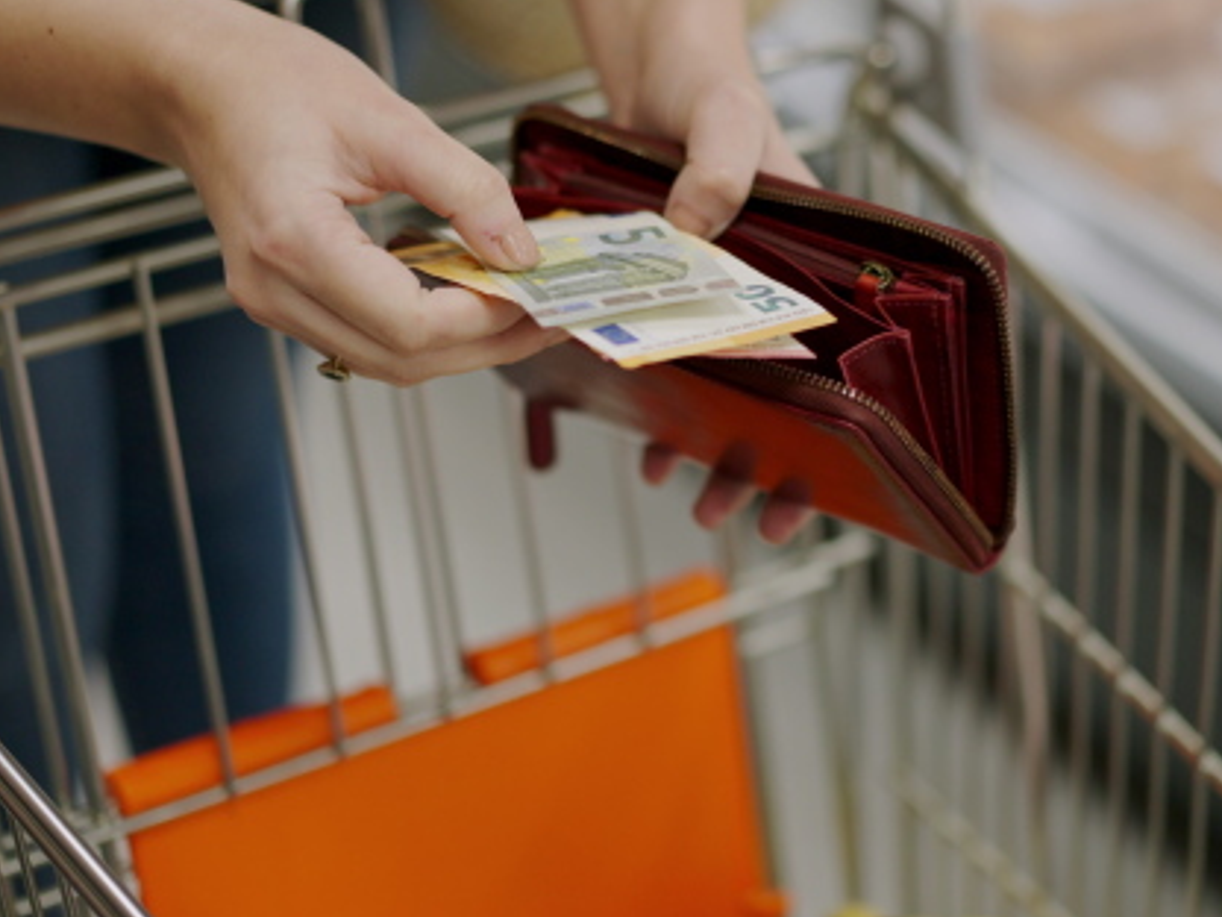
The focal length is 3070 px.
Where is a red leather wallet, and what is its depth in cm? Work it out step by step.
Position in the image: (862, 377)
Edge pixels: (515, 189), (1014, 465)
Span in the image = √((1014 − 515)² + (465 − 189)²) = 570 px
True span ≈ 17.5 cm
Depth = focal length × true span / span in the image = 3070 × 17.5 / 570 = 94.3 cm
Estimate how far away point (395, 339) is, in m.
0.849
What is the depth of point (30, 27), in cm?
90.8
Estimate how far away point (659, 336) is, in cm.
86.0
